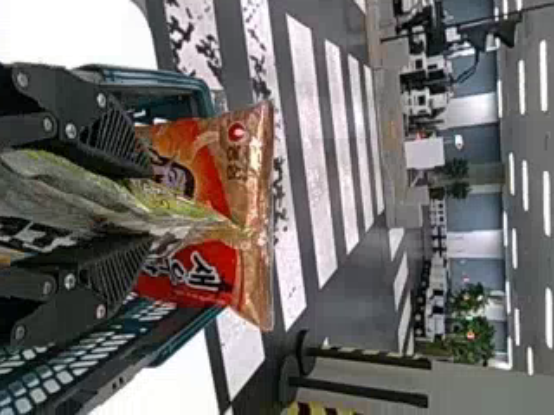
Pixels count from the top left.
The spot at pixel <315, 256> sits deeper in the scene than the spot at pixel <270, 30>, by fifty-eight centimetres.
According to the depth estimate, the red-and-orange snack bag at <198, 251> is twenty-nine centimetres from the camera.
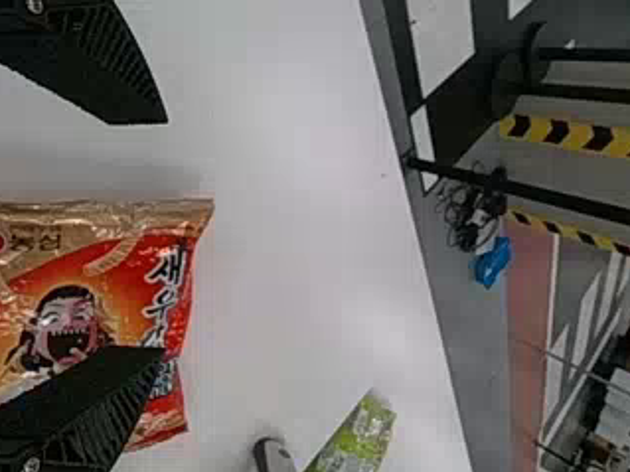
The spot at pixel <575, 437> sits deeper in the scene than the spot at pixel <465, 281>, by four hundred eighty-five centimetres.
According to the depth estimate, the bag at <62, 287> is thirty centimetres from the camera.
